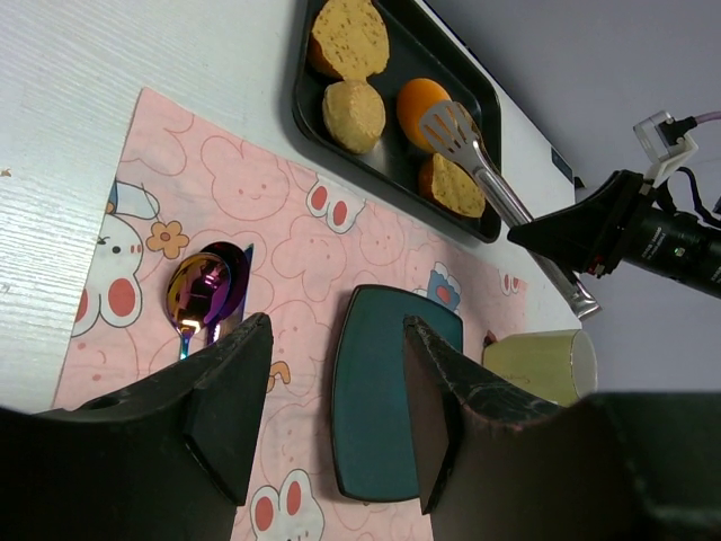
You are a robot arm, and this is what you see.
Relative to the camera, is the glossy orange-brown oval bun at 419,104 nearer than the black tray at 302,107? nope
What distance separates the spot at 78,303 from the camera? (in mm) Somewhere near 249 millimeters.
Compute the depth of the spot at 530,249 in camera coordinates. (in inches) That's 17.6 inches.
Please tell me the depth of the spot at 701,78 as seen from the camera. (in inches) Around 25.5 inches.
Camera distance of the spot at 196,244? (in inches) It's 12.0 inches away.
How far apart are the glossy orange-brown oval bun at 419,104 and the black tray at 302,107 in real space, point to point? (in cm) 14.0 centimeters
